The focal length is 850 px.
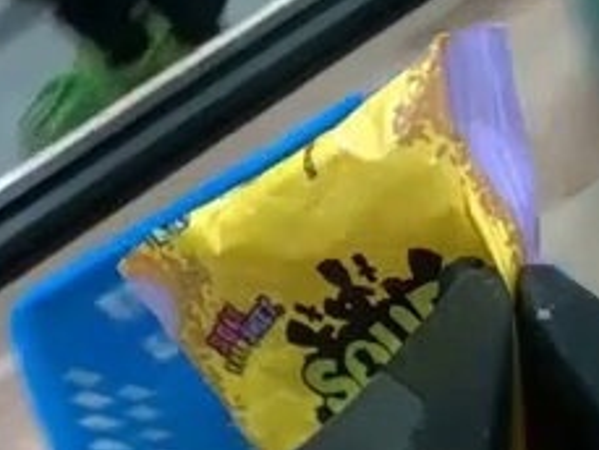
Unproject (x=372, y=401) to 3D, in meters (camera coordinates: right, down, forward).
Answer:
(0.006, 0.014, 0.070)

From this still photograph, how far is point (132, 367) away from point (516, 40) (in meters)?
0.166

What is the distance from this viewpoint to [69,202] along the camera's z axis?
29.5cm

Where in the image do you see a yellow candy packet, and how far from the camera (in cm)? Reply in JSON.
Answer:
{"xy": [338, 289], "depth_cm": 11.9}

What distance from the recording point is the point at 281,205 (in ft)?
0.387

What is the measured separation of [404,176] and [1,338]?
0.220 m

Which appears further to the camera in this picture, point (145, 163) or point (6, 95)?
point (6, 95)

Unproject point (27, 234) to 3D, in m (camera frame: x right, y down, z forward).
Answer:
(-0.087, 0.002, 0.296)

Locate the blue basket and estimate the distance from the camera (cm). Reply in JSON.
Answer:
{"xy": [103, 419], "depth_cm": 23.3}

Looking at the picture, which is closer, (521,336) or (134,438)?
(521,336)

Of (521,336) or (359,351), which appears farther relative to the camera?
(359,351)

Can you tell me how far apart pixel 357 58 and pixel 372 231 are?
0.661 feet

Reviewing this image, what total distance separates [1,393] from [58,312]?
6.8 centimetres

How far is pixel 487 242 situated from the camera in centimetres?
10.5

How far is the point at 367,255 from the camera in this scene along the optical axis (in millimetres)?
115

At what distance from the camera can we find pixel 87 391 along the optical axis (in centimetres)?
23.5

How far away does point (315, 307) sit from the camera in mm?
121

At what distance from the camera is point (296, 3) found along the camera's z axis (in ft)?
0.998

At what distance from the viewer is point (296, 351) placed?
125 millimetres
